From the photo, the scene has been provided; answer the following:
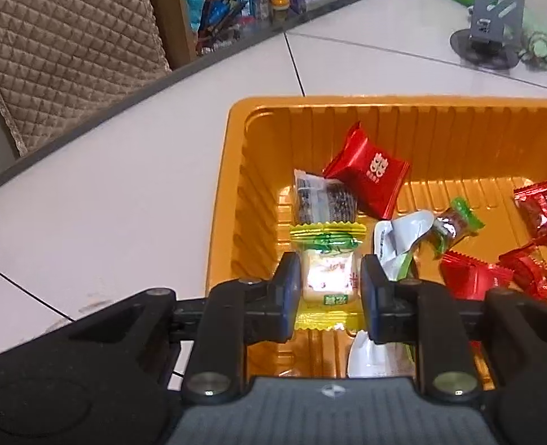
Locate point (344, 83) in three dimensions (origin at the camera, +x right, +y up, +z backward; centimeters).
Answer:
(6.9, 13.8, -39.8)

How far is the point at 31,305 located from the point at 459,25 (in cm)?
55.6

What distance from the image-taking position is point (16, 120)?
82.6 cm

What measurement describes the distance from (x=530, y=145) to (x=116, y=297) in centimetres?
33.7

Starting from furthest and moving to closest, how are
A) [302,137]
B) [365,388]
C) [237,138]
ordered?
1. [302,137]
2. [237,138]
3. [365,388]

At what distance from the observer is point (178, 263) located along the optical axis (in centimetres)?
29.5

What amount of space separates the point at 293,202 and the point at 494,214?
0.156 meters

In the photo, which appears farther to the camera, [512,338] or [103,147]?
[103,147]

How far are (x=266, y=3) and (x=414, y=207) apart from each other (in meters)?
0.903

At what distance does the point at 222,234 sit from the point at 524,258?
0.654ft

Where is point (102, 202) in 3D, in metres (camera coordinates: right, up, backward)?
(-0.142, 0.013, -0.330)

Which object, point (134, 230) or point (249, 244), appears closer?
point (249, 244)

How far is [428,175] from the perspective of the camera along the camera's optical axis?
31.3 centimetres

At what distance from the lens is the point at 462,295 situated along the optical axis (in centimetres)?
23.0

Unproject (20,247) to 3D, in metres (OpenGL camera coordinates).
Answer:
(-0.213, -0.029, -0.308)

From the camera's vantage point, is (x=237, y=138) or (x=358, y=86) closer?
(x=237, y=138)

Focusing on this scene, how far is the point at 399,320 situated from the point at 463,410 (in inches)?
1.85

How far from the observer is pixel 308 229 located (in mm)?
171

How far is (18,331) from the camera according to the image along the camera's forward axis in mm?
267

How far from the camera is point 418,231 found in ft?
0.835

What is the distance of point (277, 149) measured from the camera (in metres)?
0.302

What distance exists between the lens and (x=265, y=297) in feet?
0.371

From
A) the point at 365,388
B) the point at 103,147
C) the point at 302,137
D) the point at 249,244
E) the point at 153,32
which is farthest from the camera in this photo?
the point at 153,32
